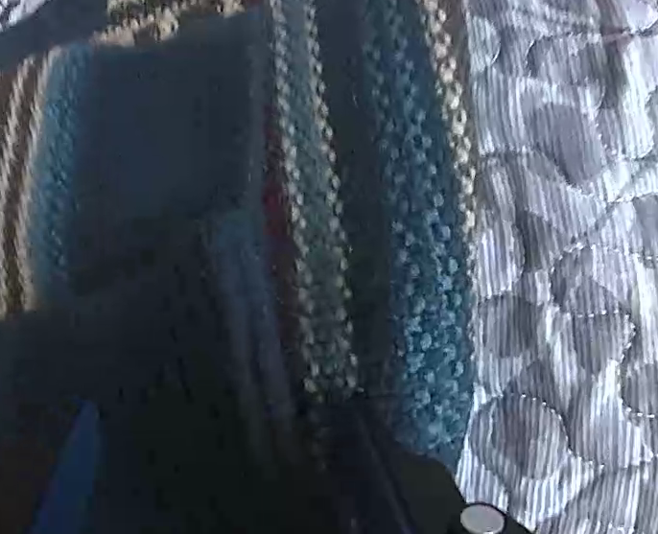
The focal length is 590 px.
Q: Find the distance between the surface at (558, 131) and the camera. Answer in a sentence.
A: The surface at (558, 131) has a depth from the camera of 13.8 cm.
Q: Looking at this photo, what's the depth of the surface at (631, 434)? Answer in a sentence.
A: From the lens, the surface at (631, 434) is about 11.7 cm away.
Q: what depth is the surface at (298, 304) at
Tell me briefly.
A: The scene depth at the surface at (298, 304) is 13.2 cm.
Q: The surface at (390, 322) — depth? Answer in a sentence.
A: From where the picture was taken, the surface at (390, 322) is about 12.1 cm away.
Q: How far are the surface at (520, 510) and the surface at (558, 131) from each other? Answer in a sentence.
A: The distance separating the surface at (520, 510) and the surface at (558, 131) is roughly 9.0 cm.
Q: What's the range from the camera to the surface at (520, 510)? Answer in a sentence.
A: The estimated depth of the surface at (520, 510) from the camera is 12.3 cm.
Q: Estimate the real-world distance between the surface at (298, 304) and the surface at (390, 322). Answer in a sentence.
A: A string stretched from the surface at (298, 304) to the surface at (390, 322) would measure 2.3 cm.
